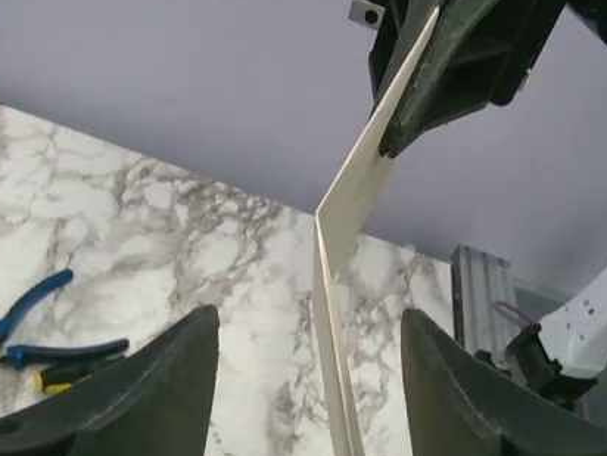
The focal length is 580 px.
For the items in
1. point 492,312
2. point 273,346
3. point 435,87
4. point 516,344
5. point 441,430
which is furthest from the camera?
point 492,312

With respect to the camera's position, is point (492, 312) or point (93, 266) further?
point (492, 312)

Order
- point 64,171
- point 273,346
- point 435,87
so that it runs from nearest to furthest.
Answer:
point 435,87, point 273,346, point 64,171

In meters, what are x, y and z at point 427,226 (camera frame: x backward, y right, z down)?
(-0.890, 0.194, -0.002)

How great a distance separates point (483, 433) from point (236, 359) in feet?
1.929

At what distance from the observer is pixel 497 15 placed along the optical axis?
0.210 metres

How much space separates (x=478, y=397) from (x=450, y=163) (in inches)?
29.91

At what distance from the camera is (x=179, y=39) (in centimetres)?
77.0

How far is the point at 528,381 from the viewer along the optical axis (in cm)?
58.8

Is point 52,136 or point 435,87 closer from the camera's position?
point 435,87

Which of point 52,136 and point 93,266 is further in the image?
point 52,136

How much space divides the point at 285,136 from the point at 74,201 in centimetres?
29.3

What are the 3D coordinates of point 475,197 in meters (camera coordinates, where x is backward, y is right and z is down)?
(-0.842, 0.253, -0.045)

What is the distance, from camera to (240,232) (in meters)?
0.789

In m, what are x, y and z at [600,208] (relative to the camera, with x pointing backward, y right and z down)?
(-0.815, 0.432, -0.028)

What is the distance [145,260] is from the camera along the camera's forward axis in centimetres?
70.2

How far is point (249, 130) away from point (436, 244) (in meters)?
0.341

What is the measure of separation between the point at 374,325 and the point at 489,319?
19.0 centimetres

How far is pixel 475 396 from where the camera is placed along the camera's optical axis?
0.282 ft

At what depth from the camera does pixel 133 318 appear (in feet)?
2.091

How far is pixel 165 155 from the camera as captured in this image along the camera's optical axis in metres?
0.889

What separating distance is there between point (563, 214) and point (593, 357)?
339 mm

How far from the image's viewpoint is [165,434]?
9.6 cm
